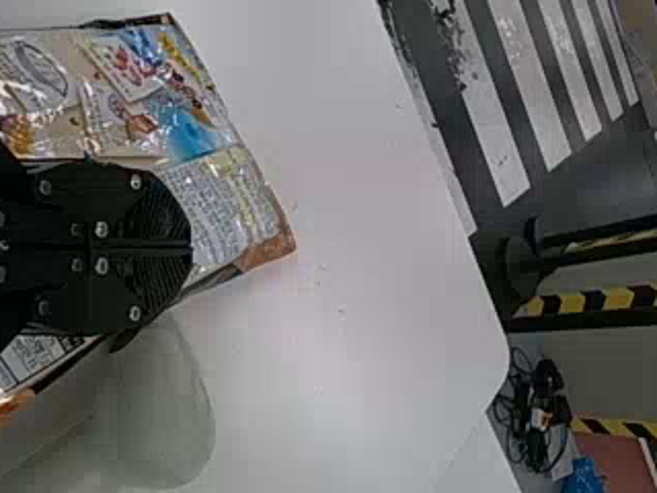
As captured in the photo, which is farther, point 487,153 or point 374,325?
point 487,153

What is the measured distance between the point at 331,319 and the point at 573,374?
2.210m

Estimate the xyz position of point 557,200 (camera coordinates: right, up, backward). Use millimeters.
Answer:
(1423, 287, -2756)

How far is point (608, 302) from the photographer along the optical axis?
190.2 cm

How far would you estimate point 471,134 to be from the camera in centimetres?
215.2

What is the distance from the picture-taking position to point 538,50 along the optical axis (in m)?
3.058

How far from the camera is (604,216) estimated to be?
3334 millimetres

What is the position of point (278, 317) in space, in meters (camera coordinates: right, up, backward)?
(-0.035, -0.049, -0.309)

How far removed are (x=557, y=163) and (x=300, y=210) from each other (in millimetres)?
2987

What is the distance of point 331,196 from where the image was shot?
14.44 inches

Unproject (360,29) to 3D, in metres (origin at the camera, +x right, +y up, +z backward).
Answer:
(0.031, 0.214, -0.437)

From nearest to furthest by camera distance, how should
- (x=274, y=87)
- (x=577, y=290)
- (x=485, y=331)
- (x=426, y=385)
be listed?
(x=274, y=87), (x=426, y=385), (x=485, y=331), (x=577, y=290)

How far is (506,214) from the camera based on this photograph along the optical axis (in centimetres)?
224.1

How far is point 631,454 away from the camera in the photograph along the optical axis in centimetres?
282.4

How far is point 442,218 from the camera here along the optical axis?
18.57 inches

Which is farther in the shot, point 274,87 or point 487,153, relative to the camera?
point 487,153

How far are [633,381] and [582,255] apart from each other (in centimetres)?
60.6

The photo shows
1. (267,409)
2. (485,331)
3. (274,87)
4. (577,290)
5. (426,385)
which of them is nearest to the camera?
(267,409)

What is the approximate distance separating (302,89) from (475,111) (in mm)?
2081

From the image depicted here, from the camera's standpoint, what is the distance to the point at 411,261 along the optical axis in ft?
1.383

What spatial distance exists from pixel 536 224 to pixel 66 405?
2547 mm

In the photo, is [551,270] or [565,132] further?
[565,132]

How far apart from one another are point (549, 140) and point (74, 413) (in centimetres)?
314.5
